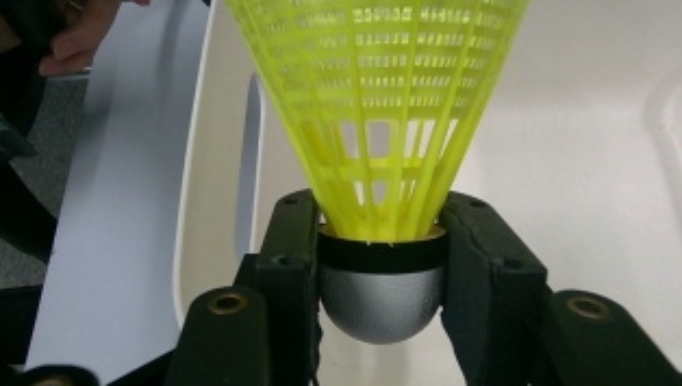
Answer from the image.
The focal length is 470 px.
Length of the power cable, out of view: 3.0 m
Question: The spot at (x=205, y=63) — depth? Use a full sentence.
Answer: In camera coordinates, the spot at (x=205, y=63) has a depth of 14.9 cm.

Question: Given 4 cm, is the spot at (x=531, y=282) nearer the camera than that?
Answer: no

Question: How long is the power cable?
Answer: 3.0 m

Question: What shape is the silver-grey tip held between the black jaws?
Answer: Rounded, like a dome

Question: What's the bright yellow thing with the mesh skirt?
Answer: A badminton shuttlecock

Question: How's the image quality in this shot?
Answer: It's a bit soft and grainy, but the main object is easy to make out.

